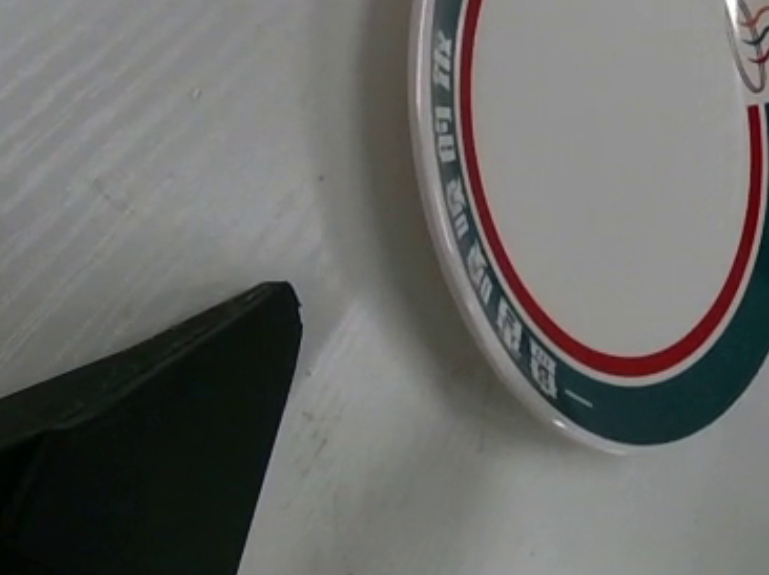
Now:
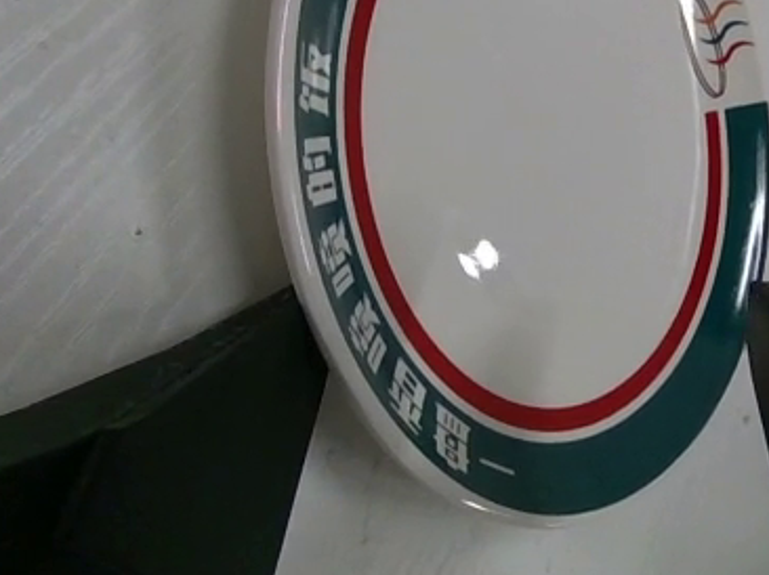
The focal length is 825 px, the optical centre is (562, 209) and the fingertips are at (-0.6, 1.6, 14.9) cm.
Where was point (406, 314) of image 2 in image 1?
[506, 262]
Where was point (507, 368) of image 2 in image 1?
[582, 319]
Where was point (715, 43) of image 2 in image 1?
[756, 43]
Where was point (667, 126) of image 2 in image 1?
[713, 118]
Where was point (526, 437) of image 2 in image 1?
[599, 378]
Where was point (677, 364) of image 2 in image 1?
[725, 327]
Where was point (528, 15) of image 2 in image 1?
[600, 15]
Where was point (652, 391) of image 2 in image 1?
[704, 349]
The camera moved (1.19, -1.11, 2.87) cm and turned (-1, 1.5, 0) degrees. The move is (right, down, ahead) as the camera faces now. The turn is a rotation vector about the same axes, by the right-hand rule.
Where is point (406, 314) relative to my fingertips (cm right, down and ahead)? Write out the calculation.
Same point in image 1: (506, 262)
Lens distortion: small
Without the rotation = (506, 262) rotated by (1, -1.5, 0) degrees = (484, 248)
Shift in x = 484 - 406 = 78 px
Pixels from centre = 484 - 562 = -78 px
Depth = (focal length · move right - pixels from centre · move ahead) / shift = (825 · 1.19 - (-78) · 2.87) / 78 = (981.75 - (-223.86)) / 78 = 1205.61 / 78 = 15.5 cm
Right of the camera = (x - centre x) · depth / focal length = (406 - 562) · 15.5 / 825 = -2.9 cm
Down from the camera = (y - centre y) · depth / focal length = (314 - 209) · 15.5 / 825 = 2.0 cm
From the fingertips = (right, down, depth) - fingertips = (-2.9, 2.0, 15.5) - (-0.6, 1.6, 14.9) = (-2.3, 0.4, 0.6) cm
Between the fingers? maybe
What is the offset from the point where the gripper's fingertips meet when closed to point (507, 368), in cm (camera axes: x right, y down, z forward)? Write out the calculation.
Same point in image 1: (582, 319)
Lens distortion: small
Without the rotation = (582, 319) rotated by (1, -1.5, 0) degrees = (560, 304)
Shift in y = 304 - 368 = -64 px
Pixels from centre = 304 - 209 = 95 px
Depth = (focal length · move down - pixels from centre · move ahead) / shift = (825 · (-1.11) - 95 · 2.87) / (-64) = (-915.75 - 272.65) / (-64) = -1188.4 / (-64) = 18.6 cm
Right of the camera = (x - centre x) · depth / focal length = (507 - 562) · 18.6 / 825 = -1.2 cm
Down from the camera = (y - centre y) · depth / focal length = (368 - 209) · 18.6 / 825 = 3.6 cm
From the fingertips = (right, down, depth) - fingertips = (-1.2, 3.6, 18.6) - (-0.6, 1.6, 14.9) = (-0.6, 2.0, 3.7) cm
Between the fingers? no
